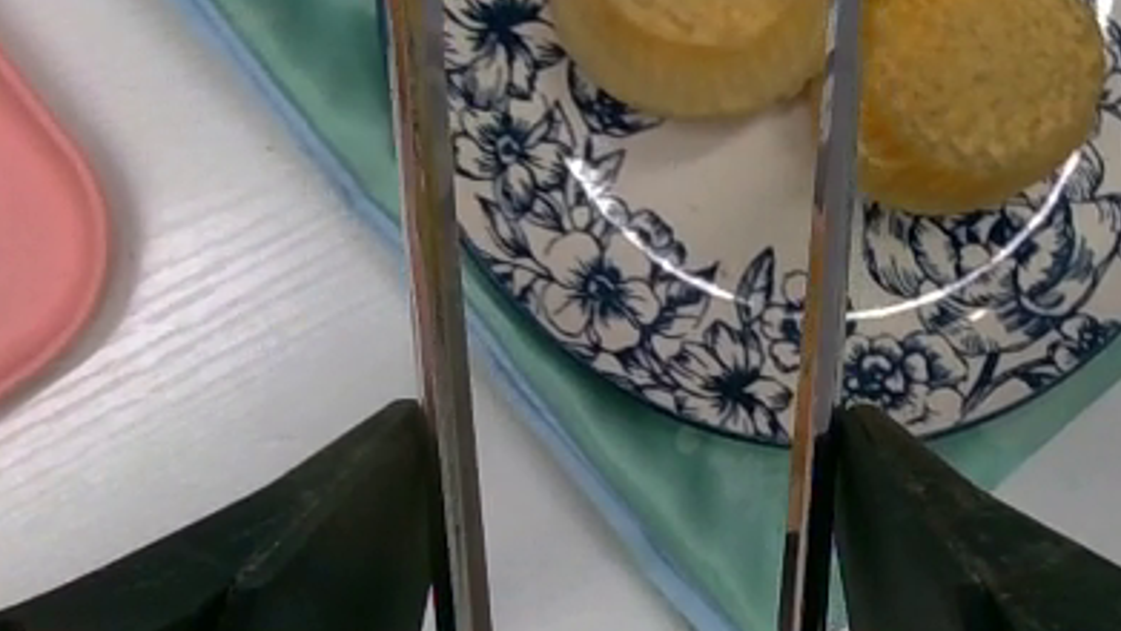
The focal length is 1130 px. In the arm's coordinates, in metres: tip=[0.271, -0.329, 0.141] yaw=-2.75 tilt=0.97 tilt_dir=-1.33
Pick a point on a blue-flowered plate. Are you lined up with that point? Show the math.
Blue-flowered plate: at (620, 293)
Going straight down, the gripper lands at: (552, 401)
Gap right in the picture ≈ 0.016 m
Gap up in the picture ≈ 0.025 m
Picture right, in the arm's axes = (cos(yaw), sin(yaw)) = (cos(-2.75), sin(-2.75)) = (-0.924, -0.382)
Picture up, in the arm's axes = (-sin(yaw), cos(yaw)) = (0.382, -0.924)
Move = gap right · picture right + gap up · picture up = 0.016 · (-0.924, -0.382) + 0.025 · (0.382, -0.924) = (-0.005, -0.029) m
Target = tip + move = (0.271, -0.329) + (-0.005, -0.029) = (0.266, -0.358) m
Length of the move = √((-0.005)² + (-0.029)²) = 0.029 m
Lined up (within 0.02 m)? 0.029 ≥ 0.02, so no
